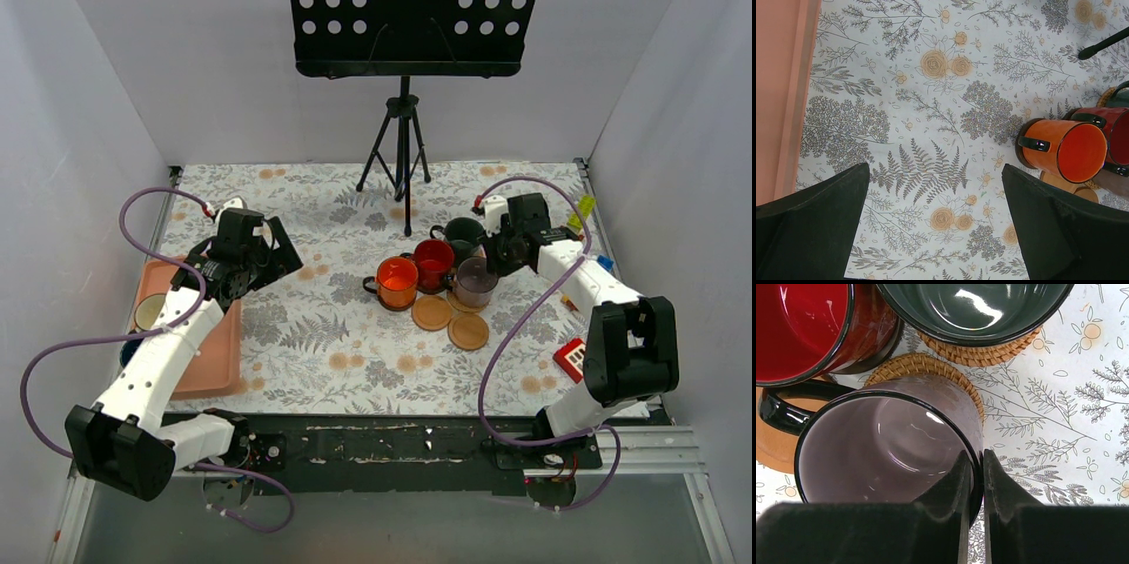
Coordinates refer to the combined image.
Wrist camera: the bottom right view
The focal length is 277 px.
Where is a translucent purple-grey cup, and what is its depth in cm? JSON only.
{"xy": [882, 452], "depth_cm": 18.0}
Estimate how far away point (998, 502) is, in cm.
8.0
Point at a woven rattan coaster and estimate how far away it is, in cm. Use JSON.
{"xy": [931, 368], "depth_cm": 20.7}
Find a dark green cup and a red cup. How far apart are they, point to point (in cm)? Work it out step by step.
Dark green cup: at (973, 284), depth ≈ 19.1 cm
Red cup: at (798, 312), depth ≈ 18.4 cm
Difference in the image plane ≈ 12.0 cm
Depth difference = 19.1 − 18.4 = 0.7 cm
Distance = √(difference in the image plane² + depth difference²) = √(12.0² + 0.7²) = 12.0 cm
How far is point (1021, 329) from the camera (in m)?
0.12
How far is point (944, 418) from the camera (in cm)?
11.9
